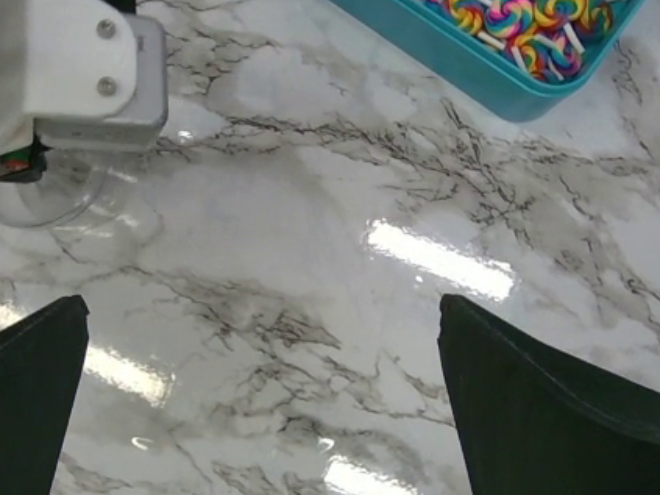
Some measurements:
Q: what is distance of pixel (x=570, y=22) to the camera
A: Looking through the camera, pixel (x=570, y=22) is about 34.2 centimeters away.
Q: What's the camera depth reading for pixel (x=309, y=100)?
A: Pixel (x=309, y=100) appears at a camera distance of 36.1 centimeters.
Q: Determine whether pixel (x=127, y=450) is located at a distance greater than 60 centimeters from the camera.
A: No
Q: Need the closer of pixel (x=138, y=149) and pixel (x=392, y=225) to the camera.
A: In the depth comparison of pixel (x=138, y=149) and pixel (x=392, y=225), the closer one is pixel (x=138, y=149).
Q: Determine whether pixel (x=217, y=139) is located at a distance greater than 20 centimeters from the camera.
A: Yes
